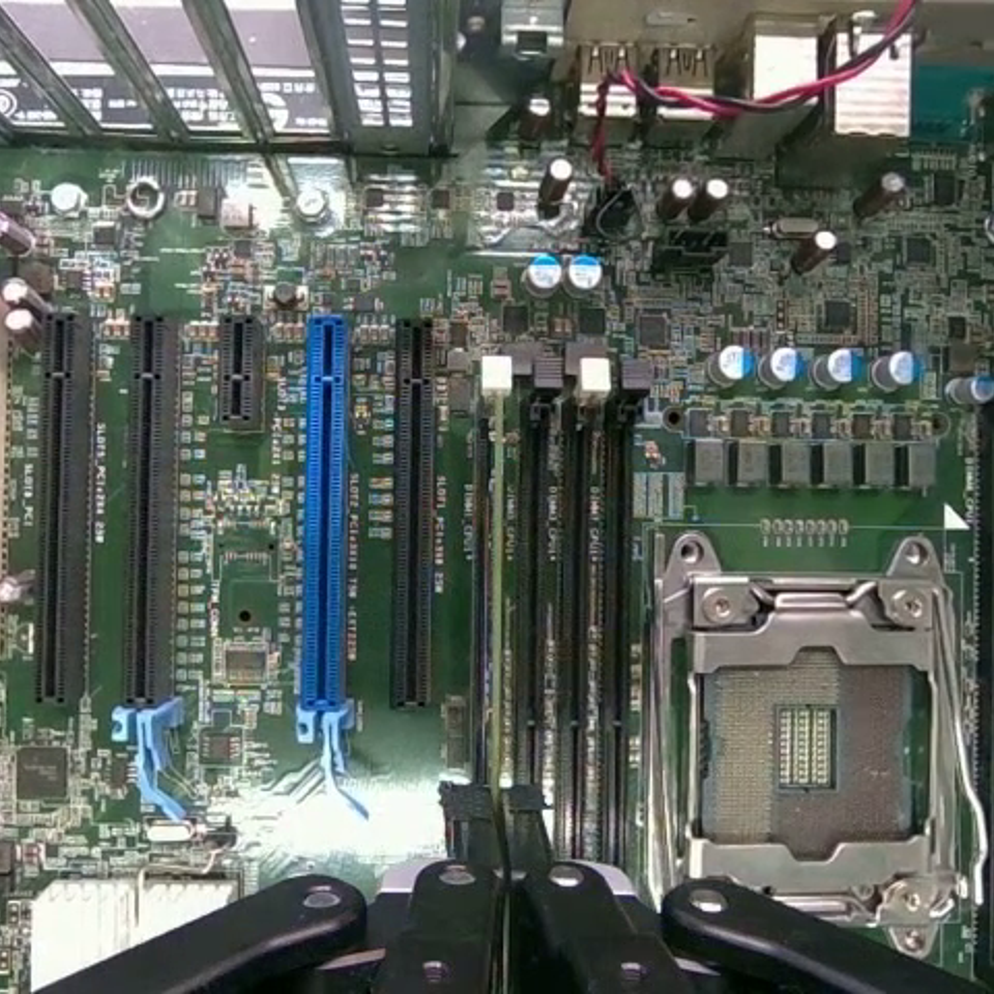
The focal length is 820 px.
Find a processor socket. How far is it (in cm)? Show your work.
Location: (808, 727)
Opposite edges: (651, 740), (966, 746)
Span in the image = √((966 − 651)² + (746 − 740)²) = 315 px
True span ≈ 7.5 cm
Distance = focal length × true span / span in the image = 820 × 7.5 / 315 = 19.5 cm
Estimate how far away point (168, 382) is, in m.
0.192
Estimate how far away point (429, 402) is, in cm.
19.4
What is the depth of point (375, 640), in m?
0.195
